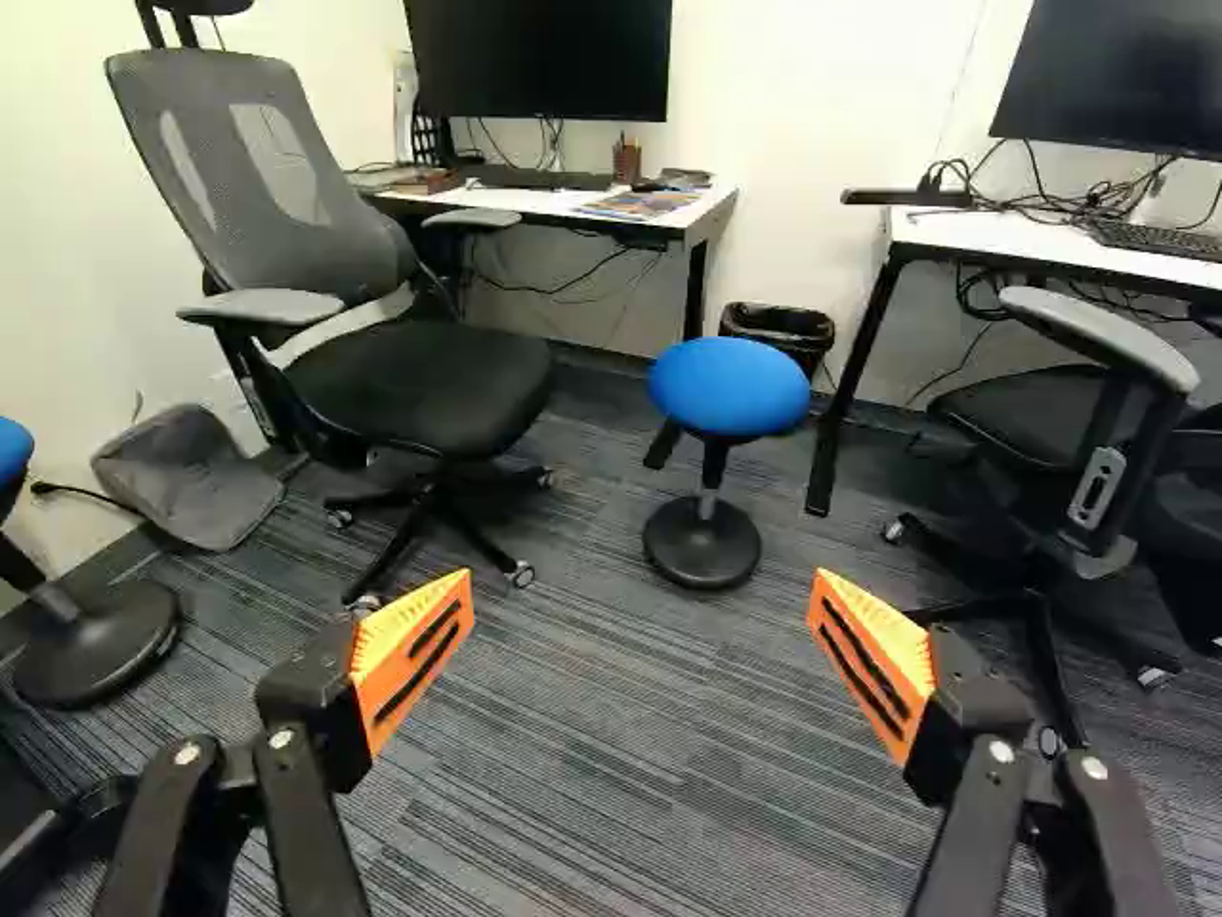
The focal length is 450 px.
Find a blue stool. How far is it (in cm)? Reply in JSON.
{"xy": [728, 392], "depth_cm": 84.0}
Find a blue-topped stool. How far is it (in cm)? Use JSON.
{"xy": [128, 635], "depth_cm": 96.8}
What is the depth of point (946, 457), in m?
1.59
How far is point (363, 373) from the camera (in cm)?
92.1
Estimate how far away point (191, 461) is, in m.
1.25
